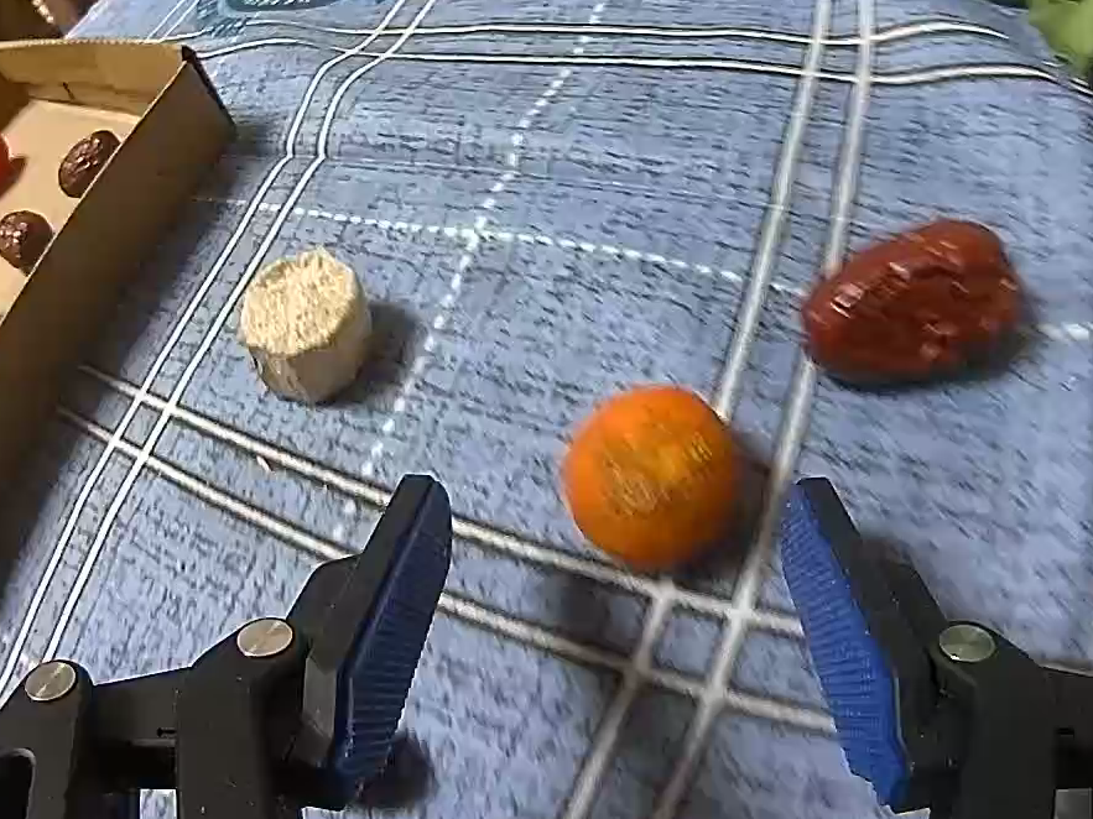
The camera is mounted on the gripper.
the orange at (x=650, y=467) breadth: 1 inch.
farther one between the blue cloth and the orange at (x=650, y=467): The blue cloth.
